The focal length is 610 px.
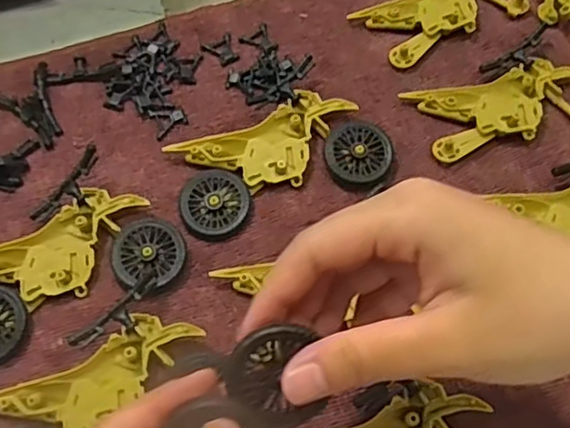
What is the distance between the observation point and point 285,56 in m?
0.369

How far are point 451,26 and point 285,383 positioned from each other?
0.862ft

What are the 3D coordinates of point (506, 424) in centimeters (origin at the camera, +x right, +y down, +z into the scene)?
(10.2, 9.7, 28.2)

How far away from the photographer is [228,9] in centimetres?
38.5

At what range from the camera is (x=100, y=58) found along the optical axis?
0.365m

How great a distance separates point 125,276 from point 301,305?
4.72 inches

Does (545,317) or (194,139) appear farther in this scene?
(194,139)

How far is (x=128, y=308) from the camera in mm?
299

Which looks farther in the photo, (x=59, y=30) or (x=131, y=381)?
(x=59, y=30)

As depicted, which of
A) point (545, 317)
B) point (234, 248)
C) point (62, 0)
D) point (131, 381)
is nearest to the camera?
point (545, 317)

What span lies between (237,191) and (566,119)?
193mm

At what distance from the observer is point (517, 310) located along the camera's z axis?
0.182 metres

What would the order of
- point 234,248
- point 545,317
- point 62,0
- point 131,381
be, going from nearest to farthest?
point 545,317, point 131,381, point 234,248, point 62,0

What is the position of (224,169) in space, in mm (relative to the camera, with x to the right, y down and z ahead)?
(-33, -24, 332)

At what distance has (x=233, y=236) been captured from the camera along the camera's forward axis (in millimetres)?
323

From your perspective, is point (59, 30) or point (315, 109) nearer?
point (315, 109)

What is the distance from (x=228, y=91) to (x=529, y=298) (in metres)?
0.228

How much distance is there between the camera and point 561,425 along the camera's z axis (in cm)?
28.1

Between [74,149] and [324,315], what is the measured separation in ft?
0.631

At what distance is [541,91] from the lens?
1.152 feet

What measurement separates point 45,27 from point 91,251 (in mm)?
164

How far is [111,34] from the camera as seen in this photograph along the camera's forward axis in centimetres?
38.0

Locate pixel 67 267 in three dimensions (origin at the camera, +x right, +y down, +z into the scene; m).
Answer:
(-0.110, 0.027, 0.308)
